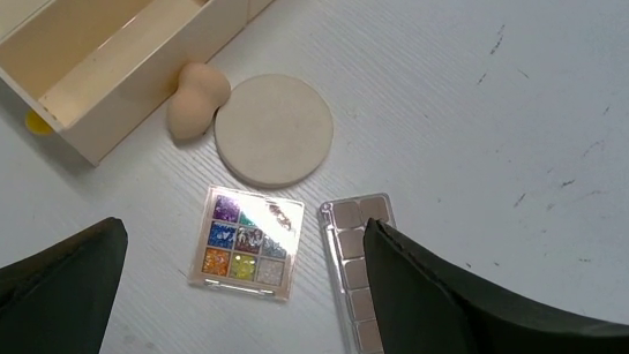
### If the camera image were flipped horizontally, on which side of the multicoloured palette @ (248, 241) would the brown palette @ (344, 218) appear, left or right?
left

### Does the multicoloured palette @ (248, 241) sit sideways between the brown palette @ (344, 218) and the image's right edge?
no

